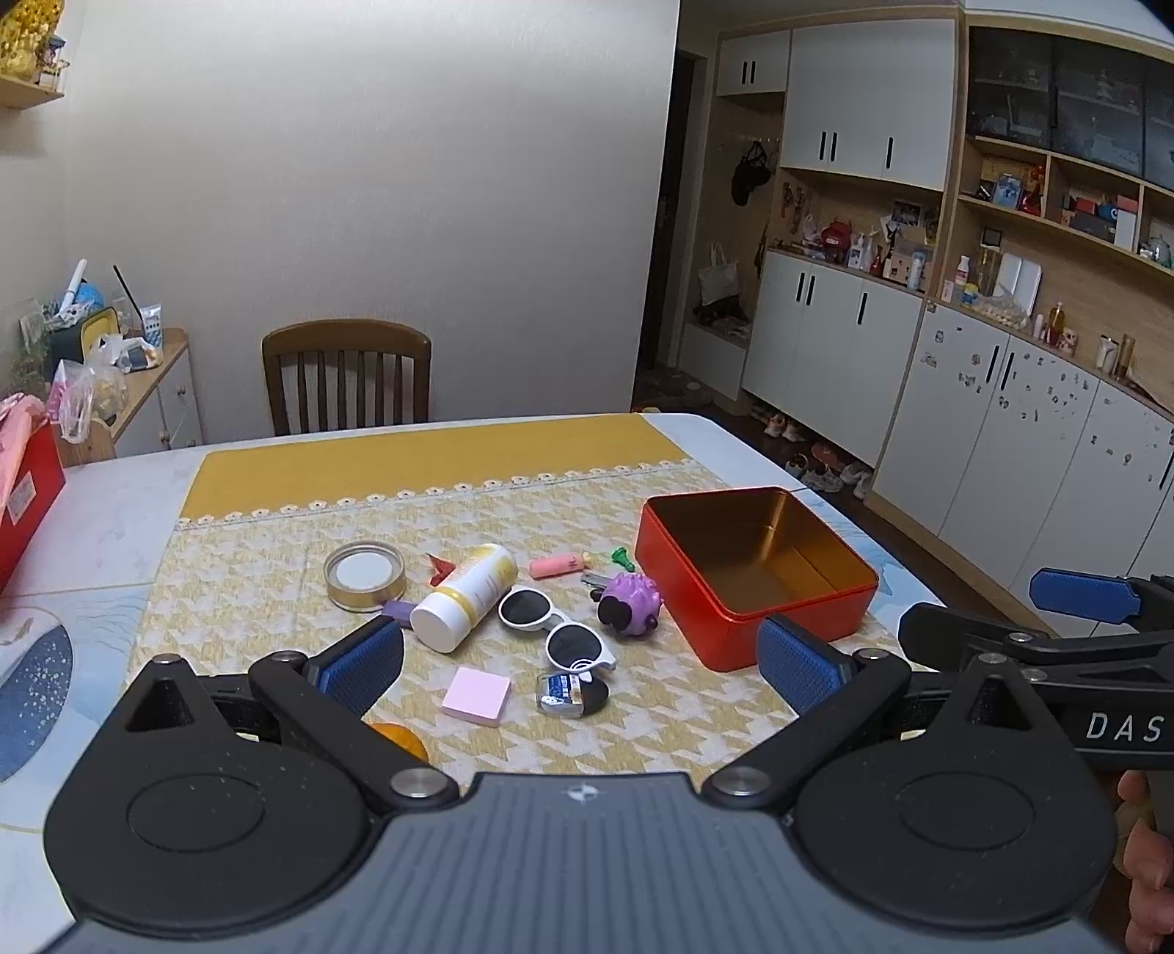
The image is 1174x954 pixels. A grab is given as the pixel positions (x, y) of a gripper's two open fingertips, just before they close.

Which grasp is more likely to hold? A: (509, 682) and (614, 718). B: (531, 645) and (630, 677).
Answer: B

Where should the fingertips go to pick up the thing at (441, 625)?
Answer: [[527, 653], [626, 663]]

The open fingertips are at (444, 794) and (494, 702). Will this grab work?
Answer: No

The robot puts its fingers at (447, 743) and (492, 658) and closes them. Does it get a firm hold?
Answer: Yes

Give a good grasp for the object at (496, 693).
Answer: [[438, 689], [519, 710]]

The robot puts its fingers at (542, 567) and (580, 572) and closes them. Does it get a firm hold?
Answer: No

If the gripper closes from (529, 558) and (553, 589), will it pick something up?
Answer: Yes

